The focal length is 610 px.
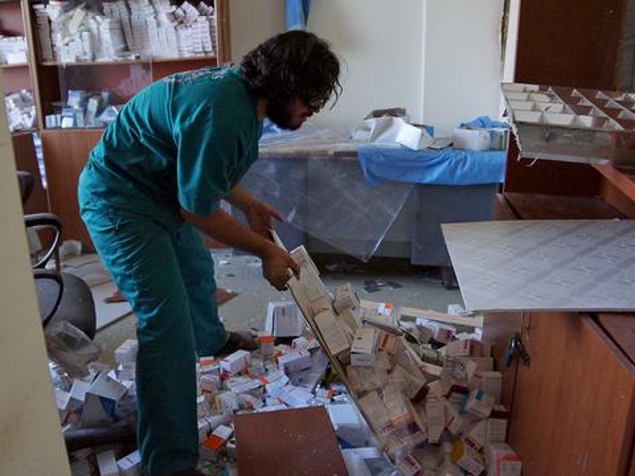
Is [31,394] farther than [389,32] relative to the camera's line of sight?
No

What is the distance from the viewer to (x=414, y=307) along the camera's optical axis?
3045 mm

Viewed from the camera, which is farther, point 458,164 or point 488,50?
point 488,50

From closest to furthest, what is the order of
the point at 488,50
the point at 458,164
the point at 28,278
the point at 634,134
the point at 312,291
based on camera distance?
1. the point at 28,278
2. the point at 634,134
3. the point at 312,291
4. the point at 458,164
5. the point at 488,50

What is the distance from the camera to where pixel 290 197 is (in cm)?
341

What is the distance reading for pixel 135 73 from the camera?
408 cm

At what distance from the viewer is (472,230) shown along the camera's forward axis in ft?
5.44

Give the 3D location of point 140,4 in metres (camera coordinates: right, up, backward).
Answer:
(-1.08, 1.43, -3.79)

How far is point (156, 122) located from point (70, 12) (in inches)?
105

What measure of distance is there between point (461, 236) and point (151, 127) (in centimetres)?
88

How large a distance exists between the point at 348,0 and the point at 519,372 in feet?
9.48

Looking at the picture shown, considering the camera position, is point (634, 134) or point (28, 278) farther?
point (634, 134)

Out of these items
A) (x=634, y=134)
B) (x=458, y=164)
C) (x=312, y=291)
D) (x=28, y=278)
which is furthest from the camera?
(x=458, y=164)

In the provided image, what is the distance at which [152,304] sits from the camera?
1698 mm

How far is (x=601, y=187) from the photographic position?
1.99 m

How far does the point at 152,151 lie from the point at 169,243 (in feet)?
0.89

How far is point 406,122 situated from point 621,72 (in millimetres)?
1745

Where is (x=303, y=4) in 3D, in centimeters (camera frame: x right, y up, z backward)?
(-9, 146, -384)

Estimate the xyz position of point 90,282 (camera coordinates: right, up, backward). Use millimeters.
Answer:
(-1265, -247, -3454)

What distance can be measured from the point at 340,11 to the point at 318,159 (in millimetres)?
1152

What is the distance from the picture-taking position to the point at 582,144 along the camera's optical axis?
1149 mm

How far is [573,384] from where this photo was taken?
1233 millimetres

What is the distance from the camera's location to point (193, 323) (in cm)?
233
